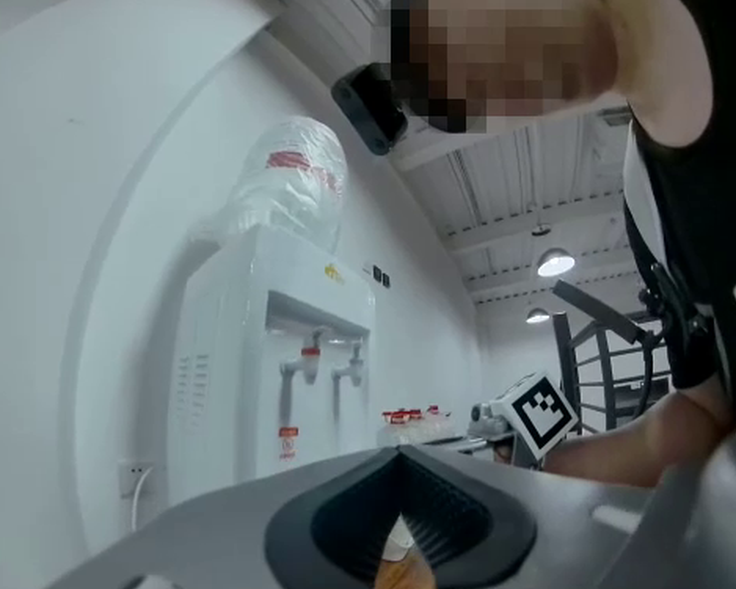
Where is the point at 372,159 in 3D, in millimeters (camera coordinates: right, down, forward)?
(53, -1111, 1874)

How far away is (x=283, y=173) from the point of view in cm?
45.4

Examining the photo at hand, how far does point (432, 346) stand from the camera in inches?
78.26

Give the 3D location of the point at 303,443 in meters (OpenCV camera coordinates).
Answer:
(-0.091, 0.214, 0.291)

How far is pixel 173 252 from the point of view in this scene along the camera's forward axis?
51.0 cm

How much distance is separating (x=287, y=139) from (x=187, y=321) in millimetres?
467

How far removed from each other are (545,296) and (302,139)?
5066 millimetres

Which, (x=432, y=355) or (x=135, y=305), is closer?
(x=135, y=305)

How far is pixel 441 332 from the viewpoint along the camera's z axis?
7.399ft

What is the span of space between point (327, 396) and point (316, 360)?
0.352ft

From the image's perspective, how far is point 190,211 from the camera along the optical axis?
581 millimetres

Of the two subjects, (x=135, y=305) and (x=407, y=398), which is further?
(x=407, y=398)

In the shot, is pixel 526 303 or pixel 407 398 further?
pixel 526 303

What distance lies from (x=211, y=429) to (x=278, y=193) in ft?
1.354

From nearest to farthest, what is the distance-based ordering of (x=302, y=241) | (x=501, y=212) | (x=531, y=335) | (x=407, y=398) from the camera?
(x=302, y=241)
(x=407, y=398)
(x=501, y=212)
(x=531, y=335)

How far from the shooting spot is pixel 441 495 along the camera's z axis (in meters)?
0.065

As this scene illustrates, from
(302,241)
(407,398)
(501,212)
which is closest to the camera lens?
(302,241)

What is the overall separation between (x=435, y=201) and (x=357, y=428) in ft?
9.787

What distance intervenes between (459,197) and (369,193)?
65.64 inches

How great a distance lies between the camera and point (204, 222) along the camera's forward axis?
0.612 m

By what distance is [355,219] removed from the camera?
1.421 meters

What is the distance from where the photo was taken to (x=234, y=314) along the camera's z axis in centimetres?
25.3

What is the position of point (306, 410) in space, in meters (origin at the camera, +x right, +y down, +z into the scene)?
(-0.089, 0.170, 0.313)
